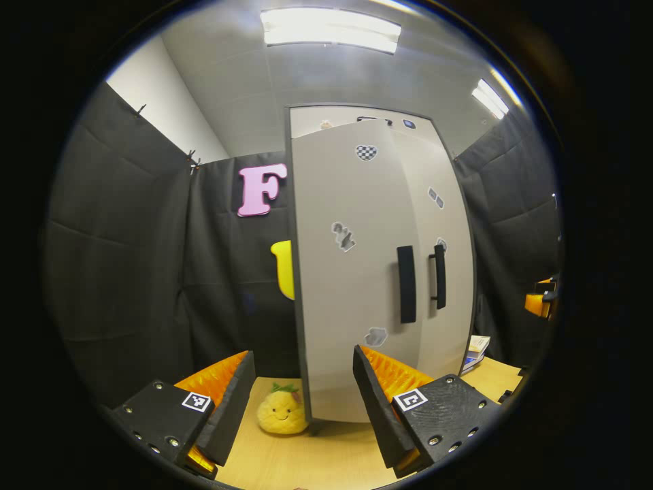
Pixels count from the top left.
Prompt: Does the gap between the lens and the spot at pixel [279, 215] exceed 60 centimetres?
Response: yes

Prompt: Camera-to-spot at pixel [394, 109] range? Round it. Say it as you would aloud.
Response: sixty-three centimetres

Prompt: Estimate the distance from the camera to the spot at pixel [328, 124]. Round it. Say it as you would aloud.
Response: fifty-nine centimetres

